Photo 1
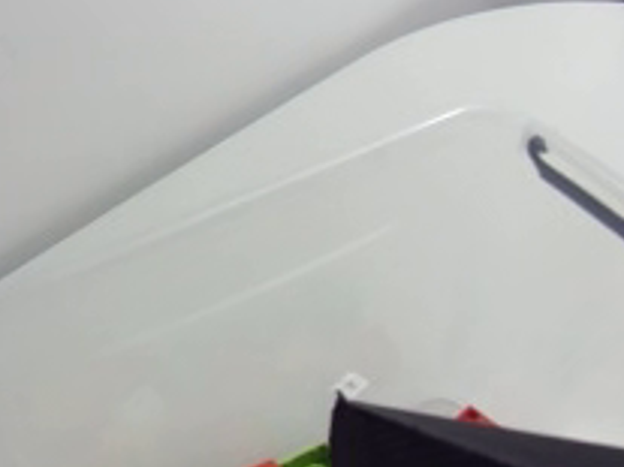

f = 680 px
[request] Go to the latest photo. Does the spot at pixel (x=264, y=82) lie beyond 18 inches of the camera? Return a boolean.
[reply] True
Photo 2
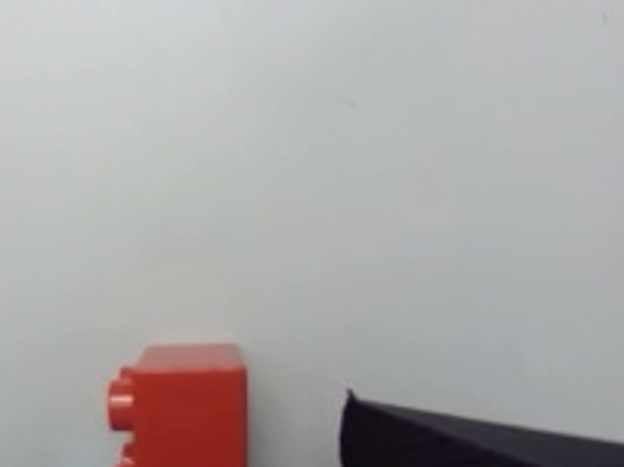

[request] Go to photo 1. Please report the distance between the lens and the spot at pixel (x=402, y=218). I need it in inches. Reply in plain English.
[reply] It's roughly 11.6 inches from the lens.
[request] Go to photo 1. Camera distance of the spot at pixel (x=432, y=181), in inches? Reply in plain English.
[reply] Estimated at 11.7 inches.
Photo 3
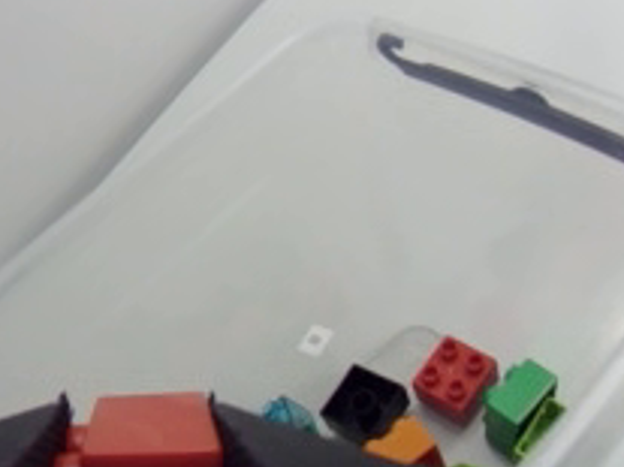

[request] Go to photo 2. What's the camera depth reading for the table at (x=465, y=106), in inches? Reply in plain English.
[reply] The depth is 6.0 inches.
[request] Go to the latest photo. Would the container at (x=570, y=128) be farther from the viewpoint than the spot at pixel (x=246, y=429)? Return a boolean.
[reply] True
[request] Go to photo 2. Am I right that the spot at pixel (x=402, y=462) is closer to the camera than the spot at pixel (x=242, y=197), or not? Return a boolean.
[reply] True
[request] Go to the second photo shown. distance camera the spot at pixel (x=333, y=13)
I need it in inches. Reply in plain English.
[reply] 5.8 inches.
